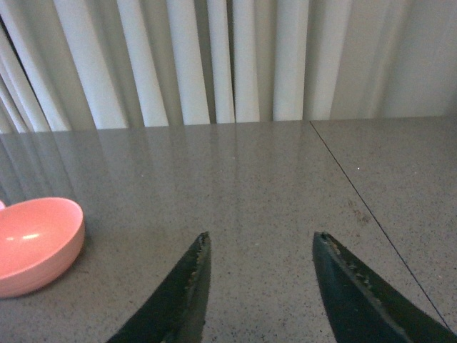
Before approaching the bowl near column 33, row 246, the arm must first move two hundred sixty-two millimetres to the left and one hundred ninety-three millimetres down.
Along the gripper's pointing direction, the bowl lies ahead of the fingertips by one hundred ninety-three millimetres.
